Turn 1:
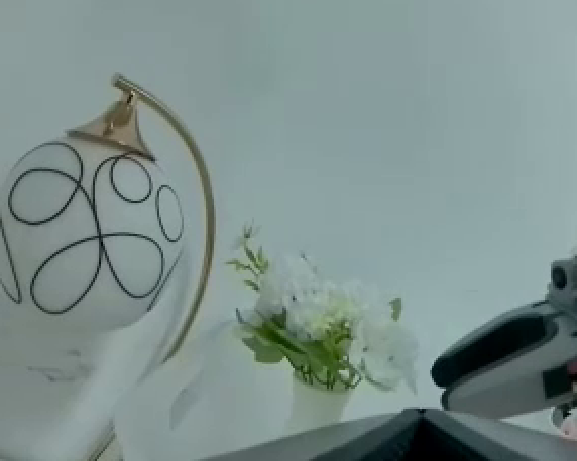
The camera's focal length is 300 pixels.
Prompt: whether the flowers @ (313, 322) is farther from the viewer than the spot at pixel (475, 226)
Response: Nope.

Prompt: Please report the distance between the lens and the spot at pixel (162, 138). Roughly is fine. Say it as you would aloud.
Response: Twenty-seven centimetres.

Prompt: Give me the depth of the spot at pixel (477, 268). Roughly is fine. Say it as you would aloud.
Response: Forty-nine centimetres.

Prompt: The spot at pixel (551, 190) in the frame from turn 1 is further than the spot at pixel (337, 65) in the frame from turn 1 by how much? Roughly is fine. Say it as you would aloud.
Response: Fifteen centimetres.

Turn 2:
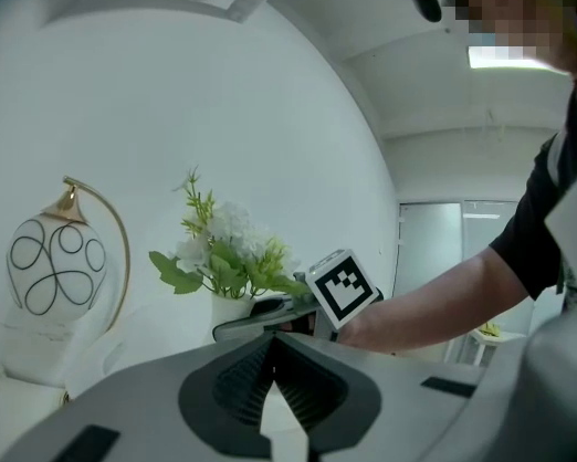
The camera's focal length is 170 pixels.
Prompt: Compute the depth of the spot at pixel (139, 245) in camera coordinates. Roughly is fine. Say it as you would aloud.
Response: Twenty-five centimetres.

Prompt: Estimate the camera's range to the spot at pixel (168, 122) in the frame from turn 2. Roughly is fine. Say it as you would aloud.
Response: Twenty-nine centimetres.

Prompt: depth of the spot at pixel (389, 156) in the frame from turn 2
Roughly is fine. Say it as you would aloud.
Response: Two hundred forty-three centimetres.

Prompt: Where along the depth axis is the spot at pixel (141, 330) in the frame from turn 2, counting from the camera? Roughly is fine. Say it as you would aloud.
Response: Twenty-one centimetres.

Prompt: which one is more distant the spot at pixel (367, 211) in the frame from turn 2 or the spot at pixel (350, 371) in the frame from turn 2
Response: The spot at pixel (367, 211) in the frame from turn 2.

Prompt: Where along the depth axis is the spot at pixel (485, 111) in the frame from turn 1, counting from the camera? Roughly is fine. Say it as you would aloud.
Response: Forty-eight centimetres.

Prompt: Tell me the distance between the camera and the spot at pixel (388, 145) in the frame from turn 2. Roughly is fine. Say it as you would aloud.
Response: Two hundred forty-seven centimetres.

